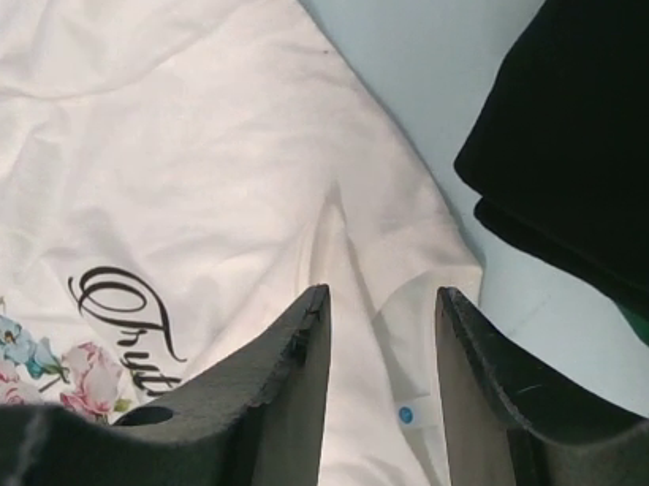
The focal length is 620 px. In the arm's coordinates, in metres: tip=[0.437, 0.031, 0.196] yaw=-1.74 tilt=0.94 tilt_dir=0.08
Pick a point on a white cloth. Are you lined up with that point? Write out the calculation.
White cloth: pixel (174, 162)
Going straight down, the gripper lands at: (498, 260)
Gap right in the image: about -0.188 m
Gap up in the image: about 0.057 m
Image right, in the arm's axes = (cos(yaw), sin(yaw)) = (cos(-1.74), sin(-1.74)) = (-0.168, -0.986)
Image up, in the arm's axes = (-sin(yaw), cos(yaw)) = (0.986, -0.168)
Move = gap right * image right + gap up * image up = -0.188 * (-0.168, -0.986) + 0.057 * (0.986, -0.168) = (0.088, 0.176) m
Goal = tip + move = (0.437, 0.031) + (0.088, 0.176) = (0.525, 0.207) m
Distance to move = sqrt(0.088^2 + 0.176^2) = 0.197 m
Lined up (within 0.02 m)? 0.197 >= 0.02, so no
